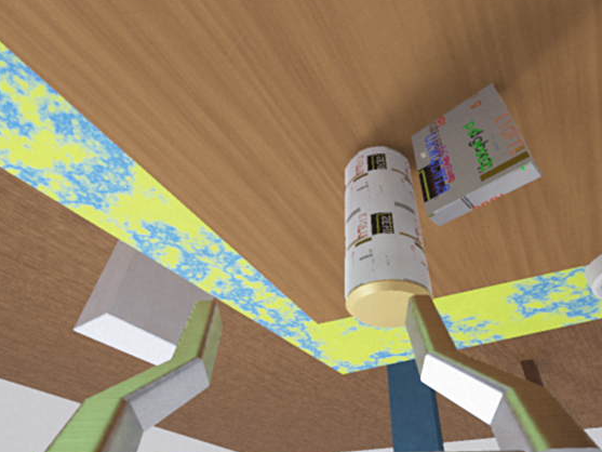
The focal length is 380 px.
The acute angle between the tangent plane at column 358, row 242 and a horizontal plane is 90°.
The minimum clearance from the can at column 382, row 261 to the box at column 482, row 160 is 1.3 cm.
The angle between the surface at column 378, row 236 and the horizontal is 90°.
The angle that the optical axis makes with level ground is 42°.
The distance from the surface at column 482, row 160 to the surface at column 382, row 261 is 8.6 cm.
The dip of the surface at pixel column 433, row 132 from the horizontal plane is 90°.
